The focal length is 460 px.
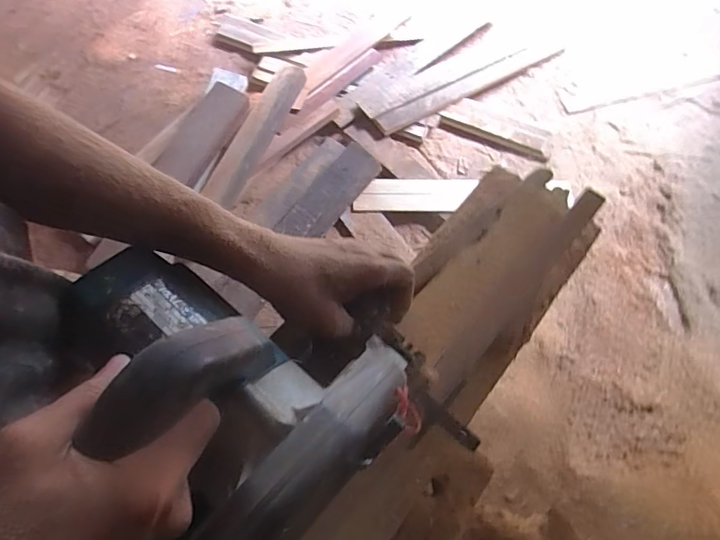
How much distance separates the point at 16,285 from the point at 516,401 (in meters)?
1.013

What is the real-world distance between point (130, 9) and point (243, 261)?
1.738m

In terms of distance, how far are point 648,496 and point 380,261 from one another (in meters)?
0.862

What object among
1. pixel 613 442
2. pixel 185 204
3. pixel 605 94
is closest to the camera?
pixel 185 204

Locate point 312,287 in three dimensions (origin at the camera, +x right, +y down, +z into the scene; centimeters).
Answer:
(-3.4, 1.2, 33.5)

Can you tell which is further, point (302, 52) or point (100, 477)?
point (302, 52)

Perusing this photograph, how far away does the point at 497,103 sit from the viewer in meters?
1.433

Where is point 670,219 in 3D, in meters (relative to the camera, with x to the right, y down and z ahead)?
(0.848, -0.137, 1.264)

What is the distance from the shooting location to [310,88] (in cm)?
146.2

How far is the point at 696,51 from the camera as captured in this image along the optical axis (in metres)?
1.356

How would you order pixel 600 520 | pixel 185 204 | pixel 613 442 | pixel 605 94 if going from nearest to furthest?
pixel 185 204
pixel 600 520
pixel 613 442
pixel 605 94

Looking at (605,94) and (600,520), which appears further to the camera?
(605,94)

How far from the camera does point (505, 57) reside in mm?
1436

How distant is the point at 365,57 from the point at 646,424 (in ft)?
4.132

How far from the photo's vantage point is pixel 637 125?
132.8 cm

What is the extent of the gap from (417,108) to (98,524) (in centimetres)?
138.7

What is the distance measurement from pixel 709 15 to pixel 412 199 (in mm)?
1049

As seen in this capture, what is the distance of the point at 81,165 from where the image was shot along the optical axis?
0.306 metres

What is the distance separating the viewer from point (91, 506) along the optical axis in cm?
19.3

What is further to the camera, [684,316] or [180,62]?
[180,62]

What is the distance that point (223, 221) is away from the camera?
1.073 feet

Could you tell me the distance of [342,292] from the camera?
1.151 ft

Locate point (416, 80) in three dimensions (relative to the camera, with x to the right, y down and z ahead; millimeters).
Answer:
(177, -594, 1447)
